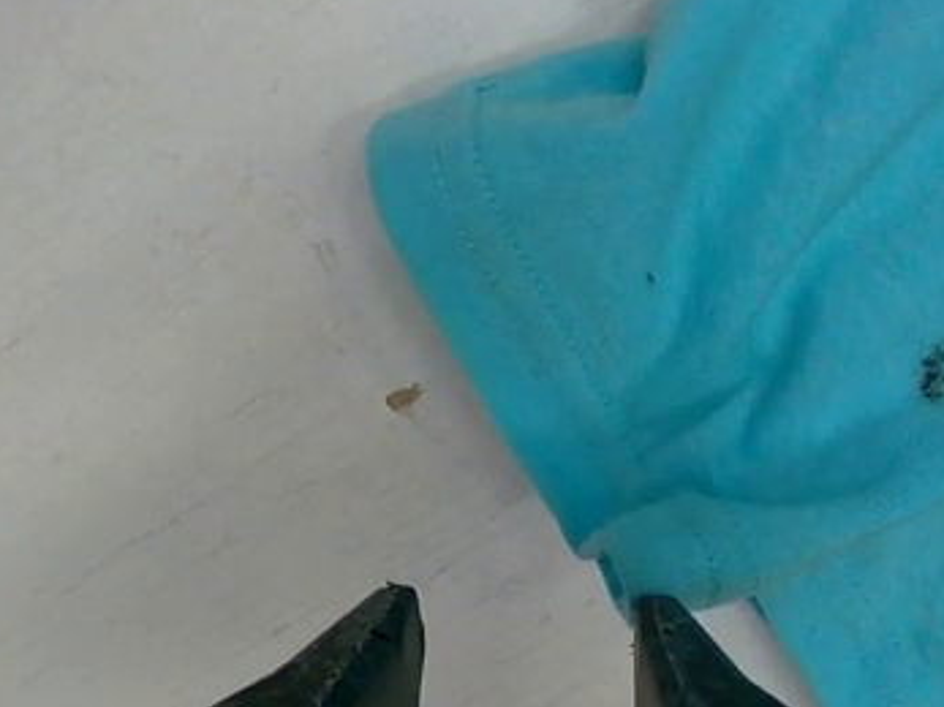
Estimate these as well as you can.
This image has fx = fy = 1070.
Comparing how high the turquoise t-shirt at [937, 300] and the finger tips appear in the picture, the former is higher.
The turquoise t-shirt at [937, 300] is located 8 cm from the end effector's fingertips.
